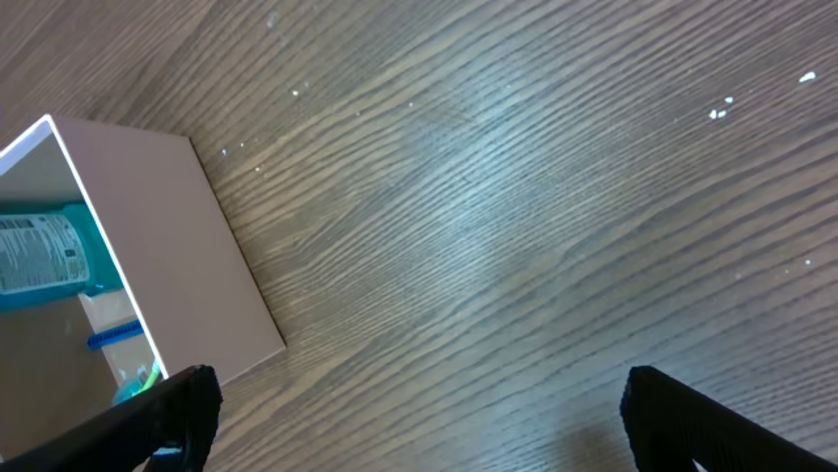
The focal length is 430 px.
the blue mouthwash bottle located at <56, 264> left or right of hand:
left
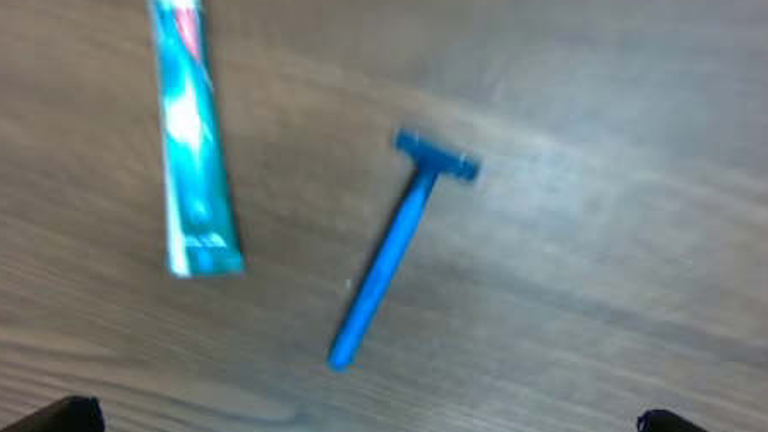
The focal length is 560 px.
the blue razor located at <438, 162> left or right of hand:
right
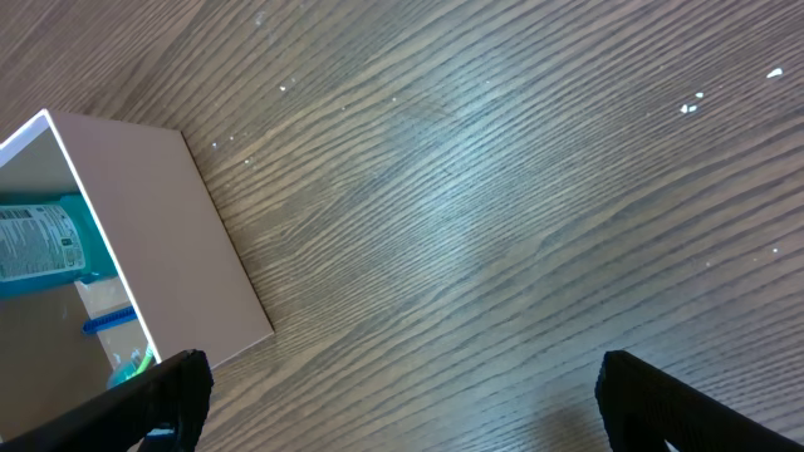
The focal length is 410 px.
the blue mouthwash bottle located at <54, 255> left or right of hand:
left
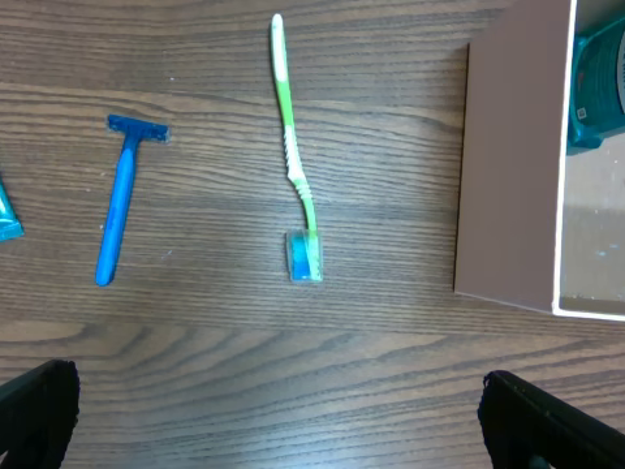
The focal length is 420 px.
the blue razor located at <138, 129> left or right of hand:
left
